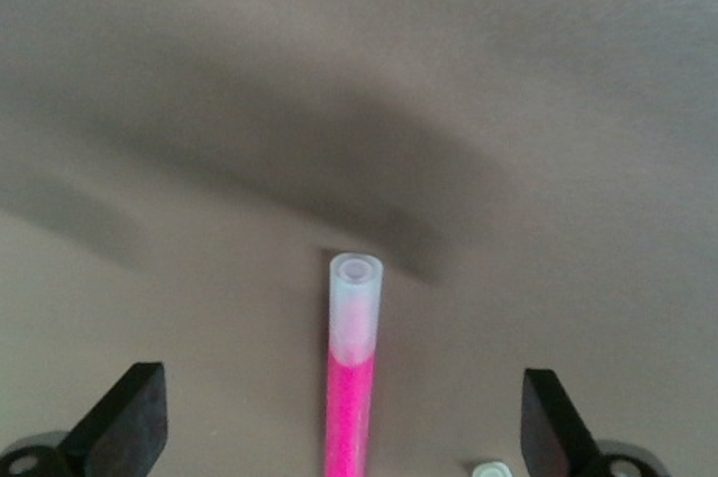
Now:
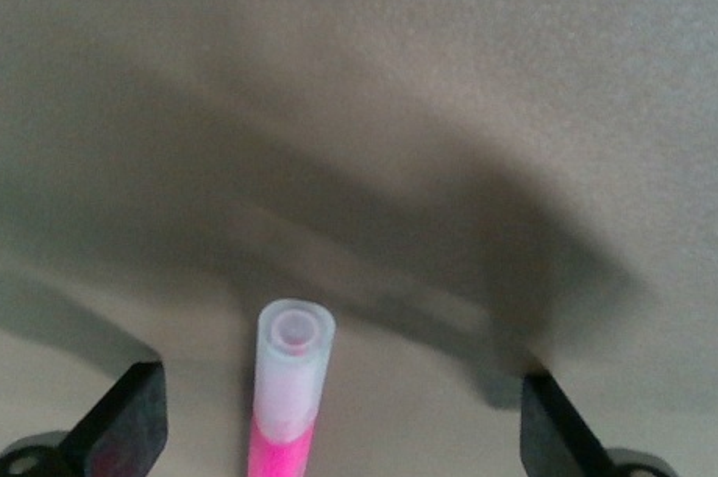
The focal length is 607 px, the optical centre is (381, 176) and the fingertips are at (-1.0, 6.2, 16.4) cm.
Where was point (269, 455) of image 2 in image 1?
[342, 376]
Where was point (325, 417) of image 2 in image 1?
[383, 343]
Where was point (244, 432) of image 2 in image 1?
[322, 348]
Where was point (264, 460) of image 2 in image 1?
[338, 380]
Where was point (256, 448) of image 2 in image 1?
[332, 371]
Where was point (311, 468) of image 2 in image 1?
[373, 402]
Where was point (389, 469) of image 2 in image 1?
[435, 404]
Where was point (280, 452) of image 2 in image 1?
[350, 374]
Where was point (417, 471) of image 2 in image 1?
[458, 405]
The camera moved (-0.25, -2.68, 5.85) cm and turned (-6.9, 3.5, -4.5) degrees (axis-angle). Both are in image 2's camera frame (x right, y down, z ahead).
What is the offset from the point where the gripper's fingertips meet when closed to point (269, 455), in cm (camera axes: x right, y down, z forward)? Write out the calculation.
In image 1: (342, 376)
Lens distortion: small
With the camera's turn undone = (342, 376) rotated by (6.9, -3.5, 4.5) degrees = (294, 294)
Disparity in y = 294 − 455 = -161 px
Pixels from centre = 294 − 176 = 118 px
Depth = (focal length × move down − pixels from centre × move ahead) / disparity = (607 × (-2.68) − 118 × 5.85) / (-161) = (-1626.76 − 690.3) / (-161) = -2317.06 / (-161) = 14.4 cm
Right of the camera = (x − centre x) × depth / focal length = (269 − 381) × 14.4 / 607 = -2.7 cm
Down from the camera = (y − centre y) × depth / focal length = (455 − 176) × 14.4 / 607 = 6.6 cm
Offset = (right, down, depth) − fingertips = (-2.7, 6.6, 14.4) − (-1.0, 6.2, 16.4) = (-1.7, 0.4, -2.0) cm
Between the fingers? yes
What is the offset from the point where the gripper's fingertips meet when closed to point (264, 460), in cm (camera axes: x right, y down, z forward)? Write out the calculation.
In image 1: (338, 380)
Lens distortion: small
With the camera's turn undone = (338, 380) rotated by (6.9, -3.5, 4.5) degrees = (290, 297)
Disparity in y = 297 − 460 = -163 px
Pixels from centre = 297 − 176 = 121 px
Depth = (focal length × move down − pixels from centre × move ahead) / disparity = (607 × (-2.68) − 121 × 5.85) / (-163) = (-1626.76 − 707.85) / (-163) = -2334.61 / (-163) = 14.3 cm
Right of the camera = (x − centre x) × depth / focal length = (264 − 381) × 14.3 / 607 = -2.8 cm
Down from the camera = (y − centre y) × depth / focal length = (460 − 176) × 14.3 / 607 = 6.7 cm
Offset = (right, down, depth) − fingertips = (-2.8, 6.7, 14.3) − (-1.0, 6.2, 16.4) = (-1.8, 0.5, -2.1) cm
Between the fingers? yes
